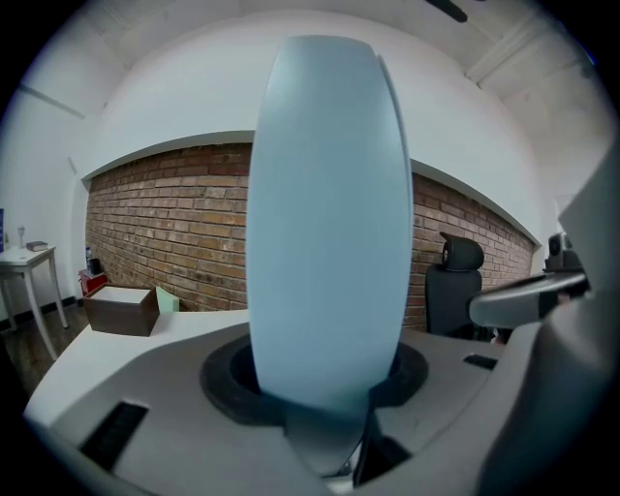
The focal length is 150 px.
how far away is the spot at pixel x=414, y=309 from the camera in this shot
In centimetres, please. 65.4 cm
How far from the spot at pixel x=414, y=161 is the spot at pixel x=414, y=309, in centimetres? 72.2 cm
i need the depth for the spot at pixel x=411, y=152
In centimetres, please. 45.9 cm
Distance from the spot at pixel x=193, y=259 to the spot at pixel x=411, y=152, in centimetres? 107.5 cm
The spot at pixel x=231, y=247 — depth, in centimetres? 59.8 cm
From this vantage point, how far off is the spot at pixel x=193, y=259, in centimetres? 59.1 cm
